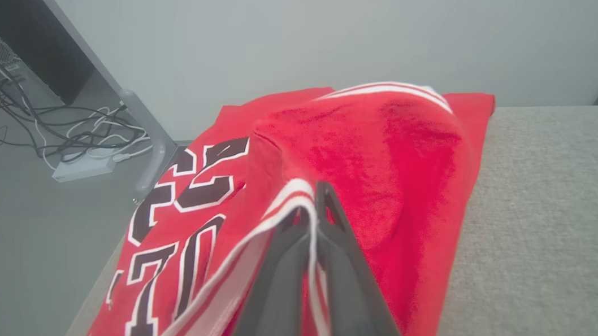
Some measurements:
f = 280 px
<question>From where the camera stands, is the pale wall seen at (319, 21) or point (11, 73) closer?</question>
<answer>the pale wall seen at (319, 21)</answer>
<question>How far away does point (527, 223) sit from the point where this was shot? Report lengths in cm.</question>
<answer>14.2 centimeters</answer>
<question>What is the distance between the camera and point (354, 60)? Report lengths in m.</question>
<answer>0.465 meters</answer>
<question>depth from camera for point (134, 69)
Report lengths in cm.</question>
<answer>56.9 centimeters</answer>
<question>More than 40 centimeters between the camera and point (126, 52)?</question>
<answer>yes</answer>
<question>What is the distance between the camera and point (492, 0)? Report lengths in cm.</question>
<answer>35.0 centimeters</answer>
